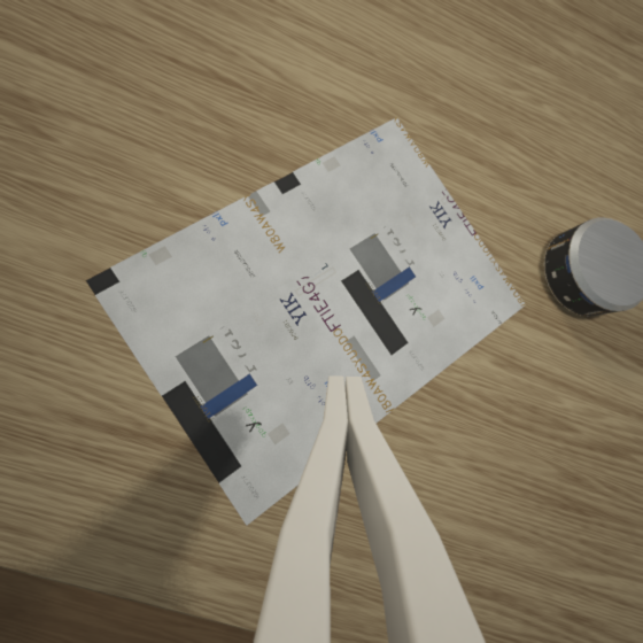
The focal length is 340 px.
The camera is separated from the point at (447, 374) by 28.4 centimeters.
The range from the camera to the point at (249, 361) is 25.6 centimeters.
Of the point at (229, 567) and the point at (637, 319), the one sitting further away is the point at (637, 319).
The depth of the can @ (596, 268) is 28.6 centimeters.
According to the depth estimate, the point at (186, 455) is 23.8 centimeters from the camera.
